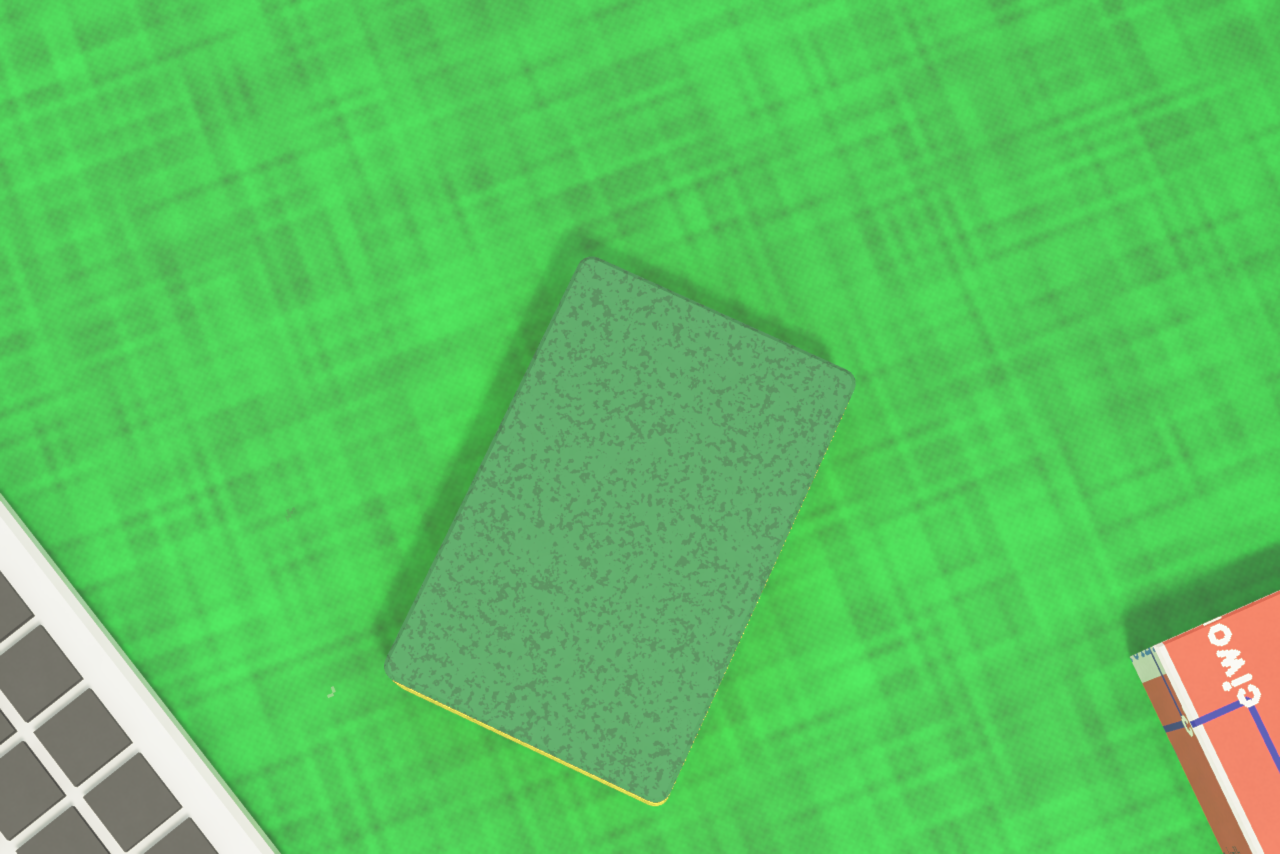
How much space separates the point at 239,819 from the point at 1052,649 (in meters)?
0.195

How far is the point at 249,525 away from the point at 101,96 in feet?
0.382

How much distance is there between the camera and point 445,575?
1.664 feet

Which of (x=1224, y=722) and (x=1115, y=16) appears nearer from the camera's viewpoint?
(x=1224, y=722)

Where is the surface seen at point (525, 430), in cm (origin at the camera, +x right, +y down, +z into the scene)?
(-2.6, 0.1, 51.4)

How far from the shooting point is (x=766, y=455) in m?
0.513

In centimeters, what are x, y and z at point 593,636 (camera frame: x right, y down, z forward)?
(-1.1, 4.8, 50.4)

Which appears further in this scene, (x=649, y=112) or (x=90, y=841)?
(x=649, y=112)

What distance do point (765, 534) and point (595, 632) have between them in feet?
0.147

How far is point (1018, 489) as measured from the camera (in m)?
0.539

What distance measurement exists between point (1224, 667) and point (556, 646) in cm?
15.2

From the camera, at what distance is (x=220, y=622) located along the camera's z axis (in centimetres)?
53.2

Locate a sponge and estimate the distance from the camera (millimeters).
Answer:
(620, 530), 509 millimeters

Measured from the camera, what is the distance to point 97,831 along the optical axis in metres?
0.508

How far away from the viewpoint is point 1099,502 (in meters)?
0.539

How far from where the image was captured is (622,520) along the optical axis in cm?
51.0

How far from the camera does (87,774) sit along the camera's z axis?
0.508 m
